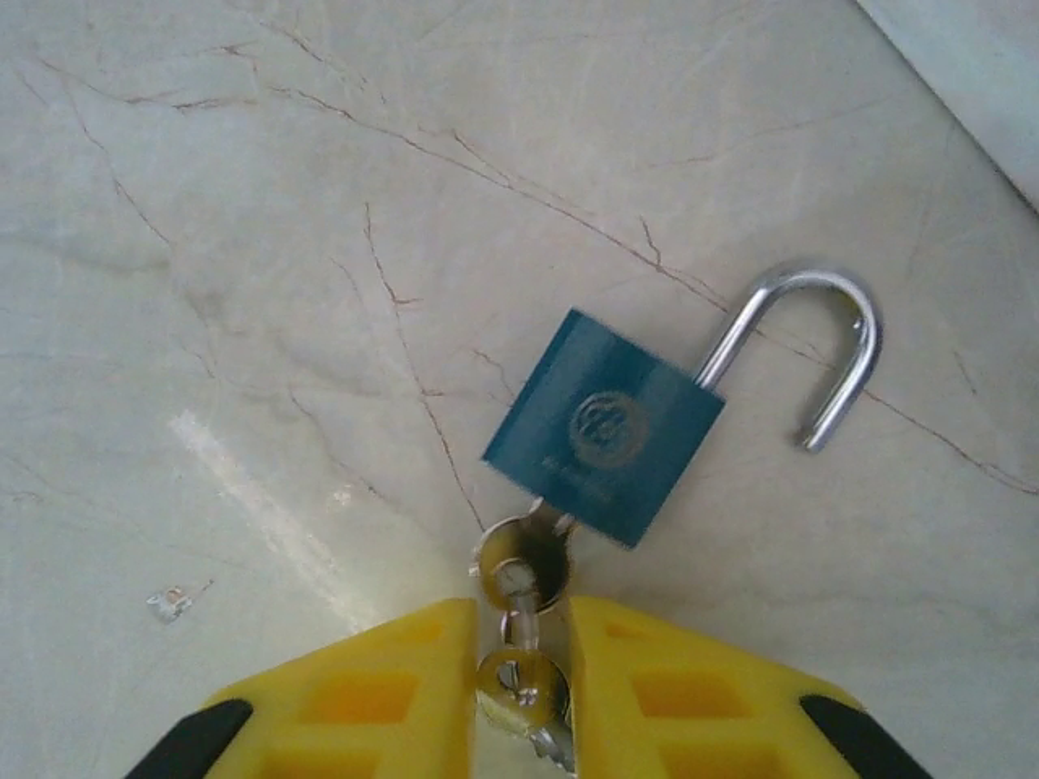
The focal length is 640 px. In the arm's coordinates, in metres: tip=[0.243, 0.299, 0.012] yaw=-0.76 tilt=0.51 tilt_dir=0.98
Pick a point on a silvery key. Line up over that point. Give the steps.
Silvery key: pixel (521, 568)
Where the gripper would land: (522, 632)
Error right in the image ≈ 0.000 m
Error up in the image ≈ 0.010 m
Image right, in the arm's axes = (cos(yaw), sin(yaw)) = (cos(-0.76), sin(-0.76)) = (0.725, -0.689)
Image up, in the arm's axes = (-sin(yaw), cos(yaw)) = (0.689, 0.725)
Move = error right × image right + error up × image up = 0.000 × (0.725, -0.689) + 0.010 × (0.689, 0.725) = (0.007, 0.007) m
Target = tip + move = (0.243, 0.299) + (0.007, 0.007) = (0.250, 0.306) m
Distance to move = √(0.007² + 0.007²) = 0.010 m
Lined up before the move (within 0.02 m)? 0.010 < 0.02, so yes
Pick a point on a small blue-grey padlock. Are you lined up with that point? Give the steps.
Small blue-grey padlock: pixel (606, 426)
Where the gripper would land: (522, 632)
Error right in the image ≈ 0.013 m
Error up in the image ≈ 0.030 m
Image right, in the arm's axes = (cos(yaw), sin(yaw)) = (cos(-0.76), sin(-0.76)) = (0.725, -0.689)
Image up, in the arm's axes = (-sin(yaw), cos(yaw)) = (0.689, 0.725)
Move = error right × image right + error up × image up = 0.013 × (0.725, -0.689) + 0.030 × (0.689, 0.725) = (0.030, 0.013) m
Target = tip + move = (0.243, 0.299) + (0.030, 0.013) = (0.273, 0.312) m
Distance to move = √(0.030² + 0.013²) = 0.033 m
Lined up (within 0.02 m)? 0.033 ≥ 0.02, so no
